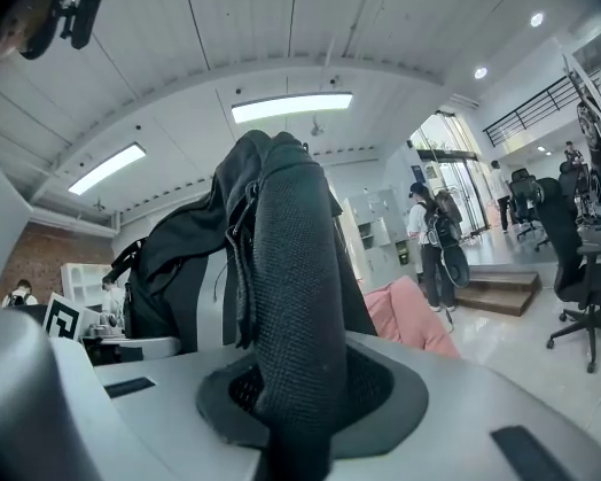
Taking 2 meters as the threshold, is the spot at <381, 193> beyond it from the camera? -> Yes.
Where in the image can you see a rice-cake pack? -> I don't see any rice-cake pack in this image.
